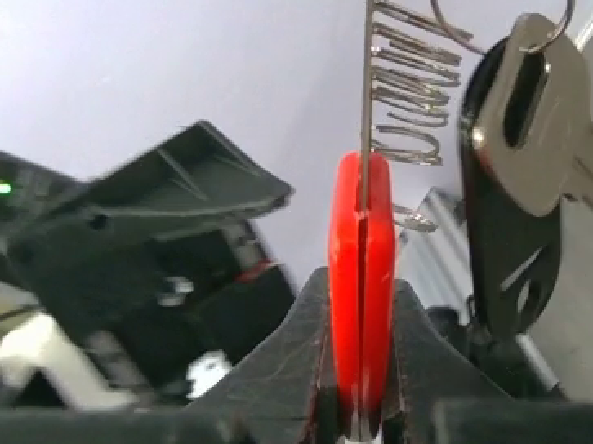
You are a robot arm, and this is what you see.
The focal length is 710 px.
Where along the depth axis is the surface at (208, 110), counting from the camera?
0.778 meters
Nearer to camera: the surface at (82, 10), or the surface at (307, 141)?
the surface at (82, 10)
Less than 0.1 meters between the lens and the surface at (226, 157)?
no
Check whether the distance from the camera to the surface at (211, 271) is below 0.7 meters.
yes
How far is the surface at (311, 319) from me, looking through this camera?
0.113 meters
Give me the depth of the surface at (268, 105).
0.786 meters
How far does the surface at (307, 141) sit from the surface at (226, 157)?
0.528 meters
